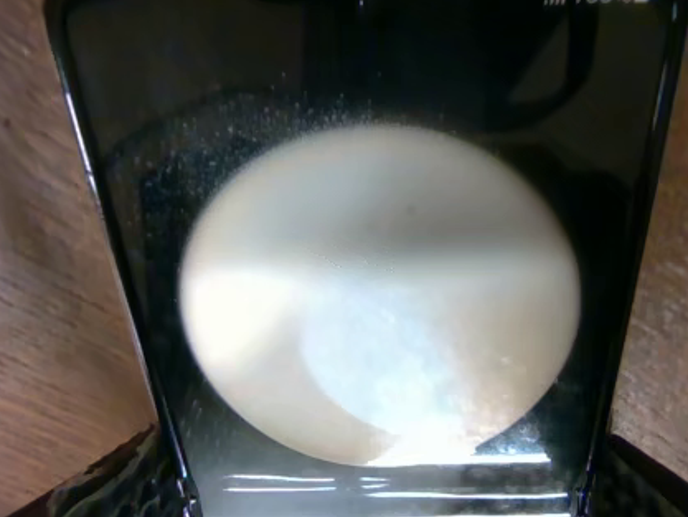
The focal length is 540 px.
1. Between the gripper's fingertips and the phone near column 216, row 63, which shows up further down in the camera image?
The gripper's fingertips
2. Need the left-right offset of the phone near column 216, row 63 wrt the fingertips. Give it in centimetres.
Left 2.0 cm
